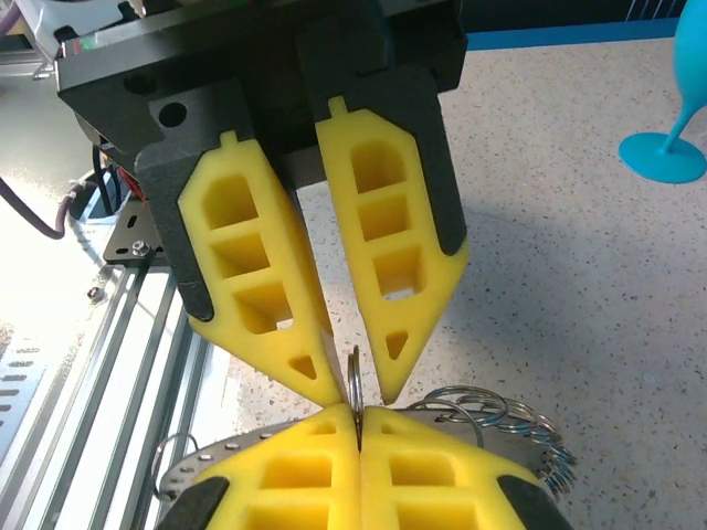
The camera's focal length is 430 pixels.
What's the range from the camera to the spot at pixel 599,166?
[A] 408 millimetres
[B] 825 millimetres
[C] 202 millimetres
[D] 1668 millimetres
[A] 408 millimetres
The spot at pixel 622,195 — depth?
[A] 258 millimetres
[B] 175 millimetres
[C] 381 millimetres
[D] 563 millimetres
[C] 381 millimetres
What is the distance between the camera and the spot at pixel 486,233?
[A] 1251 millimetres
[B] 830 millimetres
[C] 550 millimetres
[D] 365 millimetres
[D] 365 millimetres
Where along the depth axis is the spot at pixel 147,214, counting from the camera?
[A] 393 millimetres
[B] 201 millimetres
[A] 393 millimetres
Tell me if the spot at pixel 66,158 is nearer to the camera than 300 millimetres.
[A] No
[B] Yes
[A] No
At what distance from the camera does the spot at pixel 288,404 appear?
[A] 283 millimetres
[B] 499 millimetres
[A] 283 millimetres
